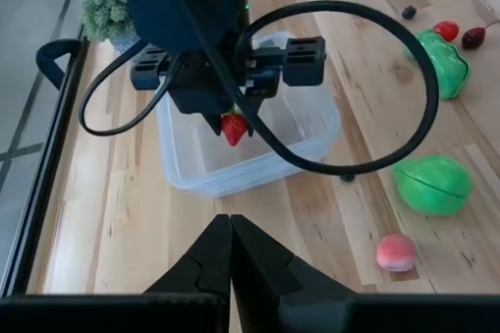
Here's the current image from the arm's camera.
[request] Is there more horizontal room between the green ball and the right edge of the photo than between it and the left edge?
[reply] no
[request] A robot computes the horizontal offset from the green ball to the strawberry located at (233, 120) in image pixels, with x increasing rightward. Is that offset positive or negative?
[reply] negative
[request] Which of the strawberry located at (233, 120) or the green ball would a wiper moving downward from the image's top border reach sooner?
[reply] the strawberry
